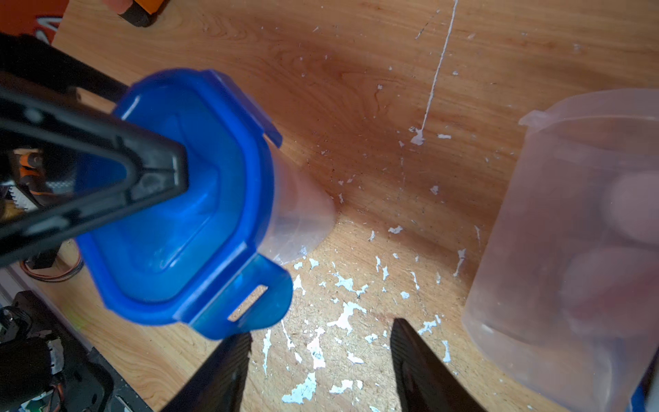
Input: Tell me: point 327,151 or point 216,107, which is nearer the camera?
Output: Point 216,107.
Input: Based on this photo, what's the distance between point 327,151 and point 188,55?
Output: Roughly 22 centimetres.
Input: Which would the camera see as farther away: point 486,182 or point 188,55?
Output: Point 188,55.
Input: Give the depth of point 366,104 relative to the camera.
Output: Roughly 22 centimetres.
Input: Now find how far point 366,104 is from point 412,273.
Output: Roughly 15 centimetres.
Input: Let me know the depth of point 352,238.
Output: Roughly 21 centimetres.
